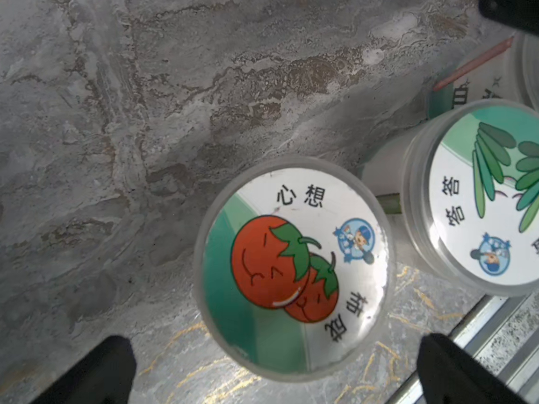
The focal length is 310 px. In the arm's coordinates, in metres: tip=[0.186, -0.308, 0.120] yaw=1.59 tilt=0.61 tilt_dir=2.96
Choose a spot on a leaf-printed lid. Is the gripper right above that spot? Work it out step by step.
Leaf-printed lid: pixel (506, 197)
Going straight down, the gripper lands at: (268, 326)
Error right in the image: about 0.106 m
Error up in the image: about 0.047 m
Image right, in the arm's axes = (cos(yaw), sin(yaw)) = (cos(1.59), sin(1.59)) = (-0.019, 1.000)
Image up, in the arm's axes = (-sin(yaw), cos(yaw)) = (-1.000, -0.019)
Move = error right * image right + error up * image up = 0.106 * (-0.019, 1.000) + 0.047 * (-1.000, -0.019) = (-0.049, 0.105) m
Target = tip + move = (0.186, -0.308) + (-0.049, 0.105) = (0.137, -0.203) m
Length of the move = sqrt((-0.049)^2 + 0.105^2) = 0.116 m
Lined up (within 0.02 m)? 0.116 >= 0.02, so no
